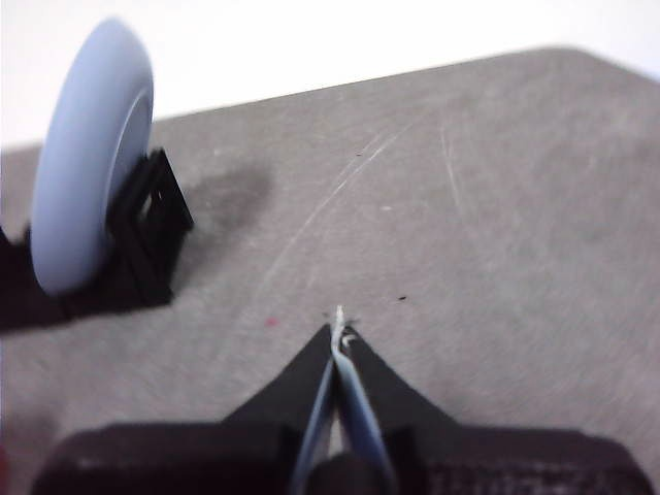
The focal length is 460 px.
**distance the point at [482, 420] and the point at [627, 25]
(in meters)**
About 0.771 meters.

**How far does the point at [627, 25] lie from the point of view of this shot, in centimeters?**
About 73.5 centimeters.

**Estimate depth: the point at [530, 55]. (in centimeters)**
About 70.3 centimeters.

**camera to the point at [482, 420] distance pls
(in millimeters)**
About 231 millimeters.

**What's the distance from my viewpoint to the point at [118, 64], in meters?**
About 0.285 meters.

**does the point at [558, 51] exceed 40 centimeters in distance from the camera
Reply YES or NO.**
YES.

